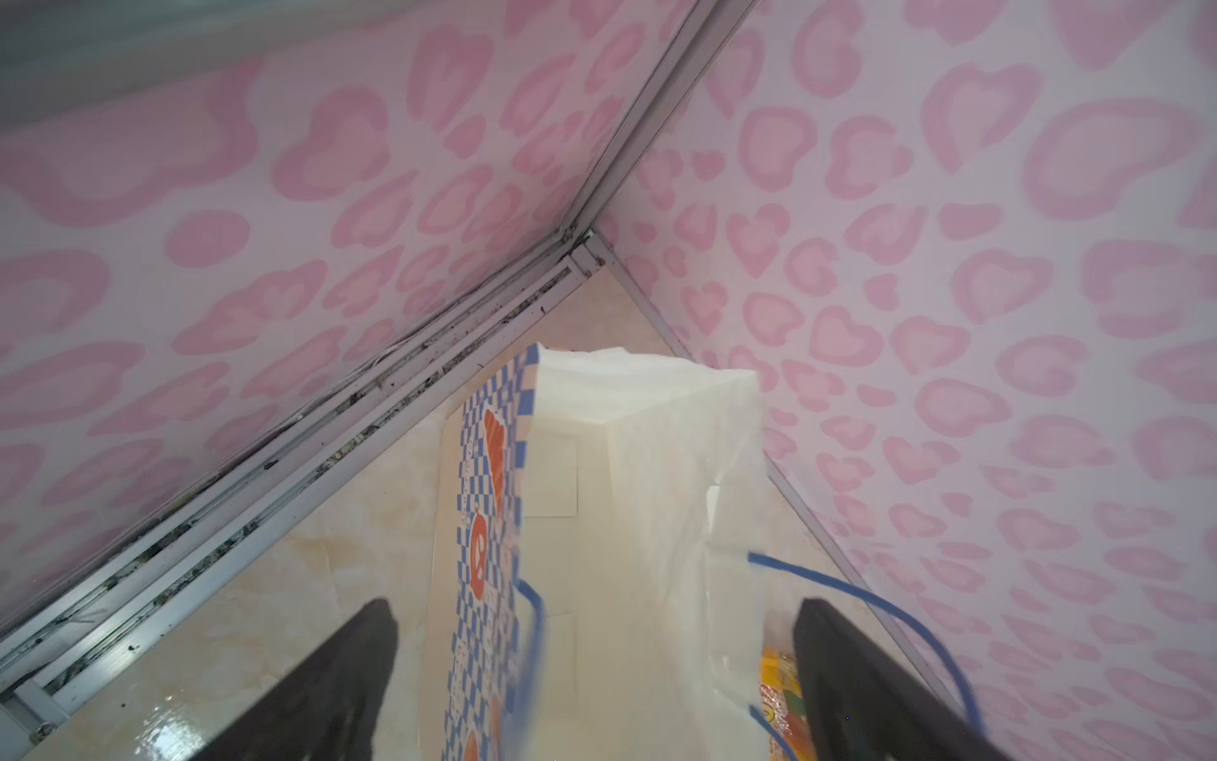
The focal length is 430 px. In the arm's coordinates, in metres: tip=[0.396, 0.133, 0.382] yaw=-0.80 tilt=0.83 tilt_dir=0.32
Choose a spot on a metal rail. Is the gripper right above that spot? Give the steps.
Metal rail: at (329, 428)
Going straight down, the gripper lands at: (424, 533)
Gap right in the image ≈ -0.096 m
Gap up in the image ≈ 0.098 m
Image right, in the arm's axes = (cos(yaw), sin(yaw)) = (cos(-0.80), sin(-0.80)) = (0.697, -0.717)
Image up, in the arm's axes = (-sin(yaw), cos(yaw)) = (0.717, 0.697)
Move = gap right × image right + gap up × image up = -0.096 × (0.697, -0.717) + 0.098 × (0.717, 0.697) = (0.003, 0.137) m
New position = tip + move = (0.396, 0.133) + (0.003, 0.137) = (0.399, 0.270) m
Distance to move = √(0.003² + 0.137²) = 0.137 m
Lined up (within 0.02 m)? 0.137 ≥ 0.02, so no
